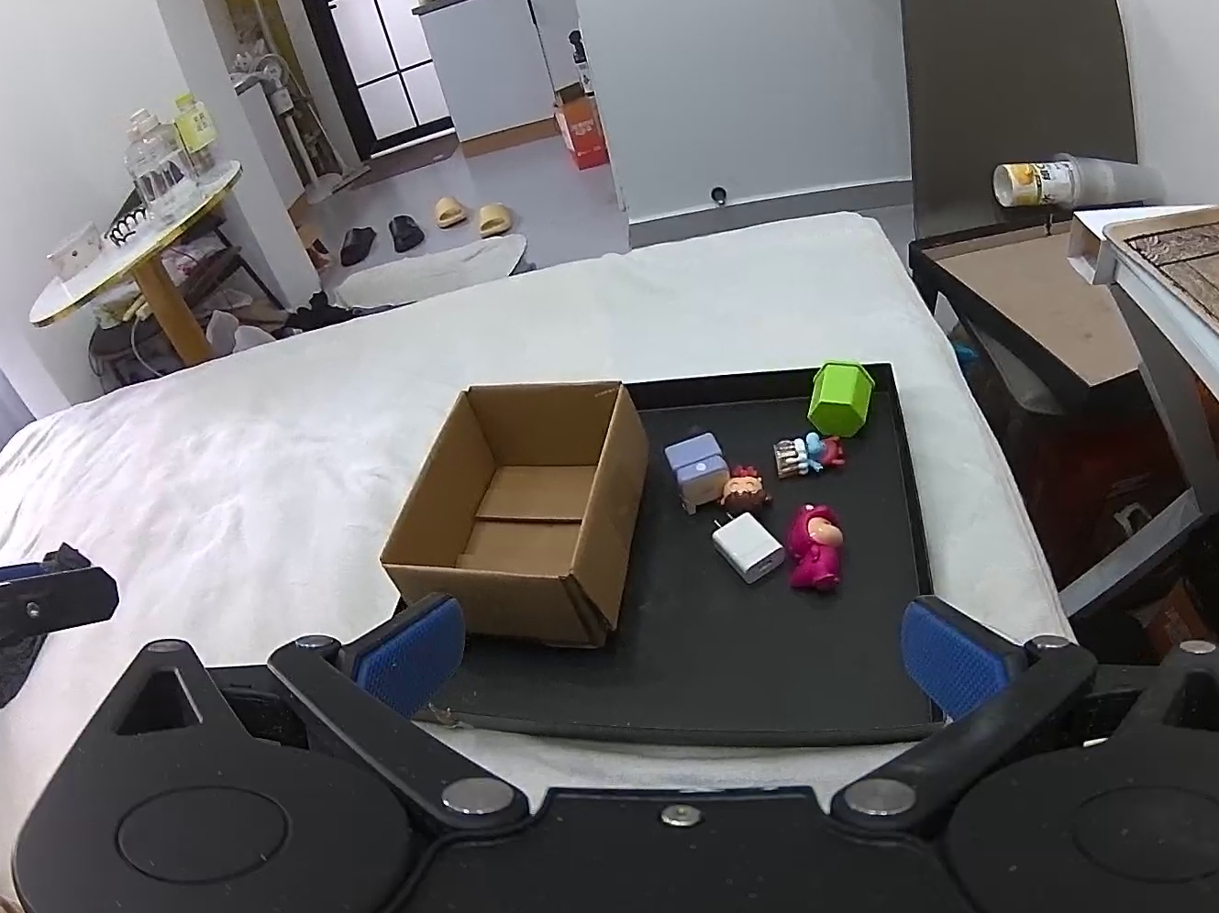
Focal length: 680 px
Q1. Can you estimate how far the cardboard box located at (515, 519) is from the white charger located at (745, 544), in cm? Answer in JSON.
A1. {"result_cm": 19.0}

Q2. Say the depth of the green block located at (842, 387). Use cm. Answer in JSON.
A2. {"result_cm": 53.7}

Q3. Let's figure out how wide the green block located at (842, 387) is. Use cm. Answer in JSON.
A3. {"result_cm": 4.7}

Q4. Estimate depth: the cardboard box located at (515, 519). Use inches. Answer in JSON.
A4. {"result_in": 21.2}

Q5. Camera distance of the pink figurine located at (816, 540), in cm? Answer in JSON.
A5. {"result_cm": 45.7}

